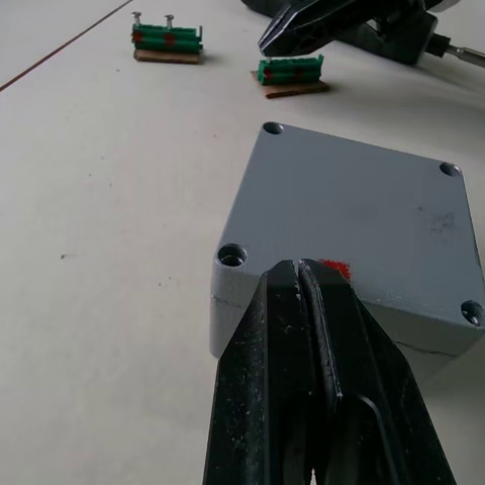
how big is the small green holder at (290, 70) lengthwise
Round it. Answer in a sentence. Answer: The overall length of the small green holder at (290, 70) works out to 4 cm.
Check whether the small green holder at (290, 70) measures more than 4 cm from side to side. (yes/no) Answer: No.
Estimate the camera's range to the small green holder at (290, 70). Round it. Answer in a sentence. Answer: The range from the camera to the small green holder at (290, 70) is 26 cm.
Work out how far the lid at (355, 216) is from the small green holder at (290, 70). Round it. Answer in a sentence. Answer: The Euclidean distance from the lid at (355, 216) to the small green holder at (290, 70) measures 18 cm.
